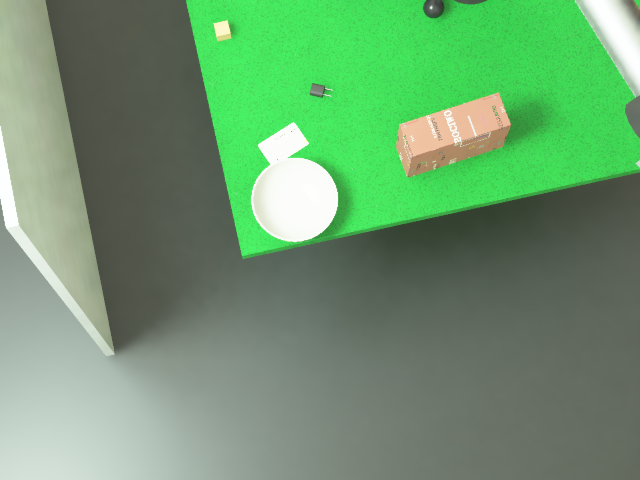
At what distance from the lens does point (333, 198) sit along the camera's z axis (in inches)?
118.54

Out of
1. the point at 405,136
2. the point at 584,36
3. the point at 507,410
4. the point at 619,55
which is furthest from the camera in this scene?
the point at 507,410

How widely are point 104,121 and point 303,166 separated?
88.8cm

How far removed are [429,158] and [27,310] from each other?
116.1 cm

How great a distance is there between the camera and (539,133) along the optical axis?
3081 mm

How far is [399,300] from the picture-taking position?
3.656 m

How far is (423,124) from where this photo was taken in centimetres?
293.7

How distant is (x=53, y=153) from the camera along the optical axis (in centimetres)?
322.9

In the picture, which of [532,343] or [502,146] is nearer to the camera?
[502,146]

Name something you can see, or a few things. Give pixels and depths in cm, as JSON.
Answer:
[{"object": "block", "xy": [222, 30], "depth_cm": 310.2}, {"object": "bowl", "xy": [294, 199], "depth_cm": 304.4}]

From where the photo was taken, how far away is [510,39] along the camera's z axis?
3.128m

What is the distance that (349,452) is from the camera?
3.571 meters

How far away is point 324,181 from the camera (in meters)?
3.026

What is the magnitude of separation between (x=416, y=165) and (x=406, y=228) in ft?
2.348

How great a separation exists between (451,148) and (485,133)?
0.071 meters

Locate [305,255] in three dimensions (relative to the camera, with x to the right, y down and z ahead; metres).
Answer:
(-0.034, 0.036, 3.681)

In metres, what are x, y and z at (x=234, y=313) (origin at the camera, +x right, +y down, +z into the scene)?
(-0.199, 0.171, 3.648)

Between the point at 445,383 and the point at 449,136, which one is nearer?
the point at 449,136
